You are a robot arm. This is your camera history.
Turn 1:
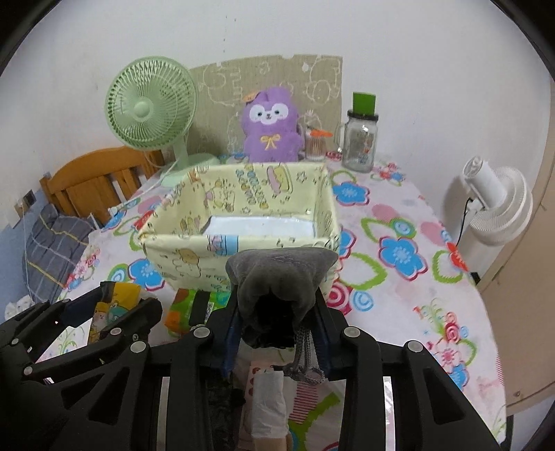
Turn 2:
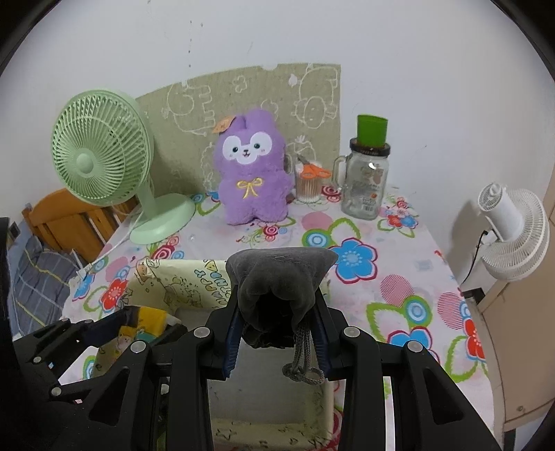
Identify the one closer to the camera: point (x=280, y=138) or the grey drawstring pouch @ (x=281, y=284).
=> grey drawstring pouch @ (x=281, y=284)
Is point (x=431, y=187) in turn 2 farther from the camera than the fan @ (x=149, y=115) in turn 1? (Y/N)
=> Y
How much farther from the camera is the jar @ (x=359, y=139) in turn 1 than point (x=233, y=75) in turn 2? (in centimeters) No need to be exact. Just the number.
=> 8
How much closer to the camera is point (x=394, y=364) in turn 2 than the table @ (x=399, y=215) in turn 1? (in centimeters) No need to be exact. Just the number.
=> 27
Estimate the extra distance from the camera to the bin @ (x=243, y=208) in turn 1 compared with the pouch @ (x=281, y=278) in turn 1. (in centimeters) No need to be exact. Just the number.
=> 23
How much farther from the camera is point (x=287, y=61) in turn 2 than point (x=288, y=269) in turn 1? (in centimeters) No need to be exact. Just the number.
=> 21
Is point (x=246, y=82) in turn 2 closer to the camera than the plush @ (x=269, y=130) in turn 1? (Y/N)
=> Y
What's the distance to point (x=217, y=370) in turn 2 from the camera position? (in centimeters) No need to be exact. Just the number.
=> 6
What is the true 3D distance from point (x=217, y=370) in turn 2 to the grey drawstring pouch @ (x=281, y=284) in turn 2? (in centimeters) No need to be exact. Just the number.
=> 4
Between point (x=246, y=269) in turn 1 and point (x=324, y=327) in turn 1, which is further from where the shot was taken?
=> point (x=246, y=269) in turn 1
